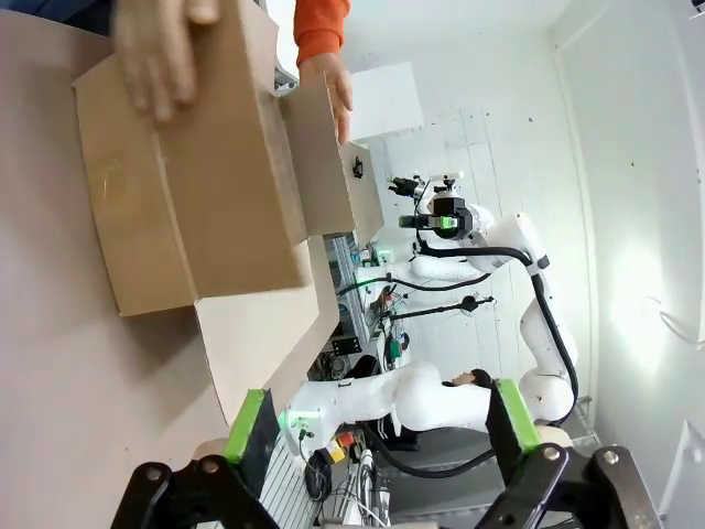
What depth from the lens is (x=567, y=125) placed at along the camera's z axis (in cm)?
301.8

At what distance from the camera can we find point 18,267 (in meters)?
0.23

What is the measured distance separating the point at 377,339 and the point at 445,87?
7.692ft

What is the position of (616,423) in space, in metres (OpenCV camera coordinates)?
(2.443, 1.327, 3.102)

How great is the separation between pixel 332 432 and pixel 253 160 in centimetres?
85.0

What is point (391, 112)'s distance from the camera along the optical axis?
7.187 ft

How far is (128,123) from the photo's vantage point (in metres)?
0.29

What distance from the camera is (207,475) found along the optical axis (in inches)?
3.54

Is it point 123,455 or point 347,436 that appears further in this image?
point 347,436

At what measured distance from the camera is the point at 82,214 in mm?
311

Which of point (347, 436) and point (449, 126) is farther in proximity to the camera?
point (449, 126)

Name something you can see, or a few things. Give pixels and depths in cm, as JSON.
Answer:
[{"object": "box", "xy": [188, 187], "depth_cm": 29.9}]

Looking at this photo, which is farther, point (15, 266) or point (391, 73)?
point (391, 73)

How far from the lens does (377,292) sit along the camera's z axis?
2090 mm

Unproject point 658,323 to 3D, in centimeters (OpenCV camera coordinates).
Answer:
(212.9, 27.7, 228.7)

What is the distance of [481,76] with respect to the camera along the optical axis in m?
3.06

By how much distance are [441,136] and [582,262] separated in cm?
172.9

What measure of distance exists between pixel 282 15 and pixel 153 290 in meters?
1.10
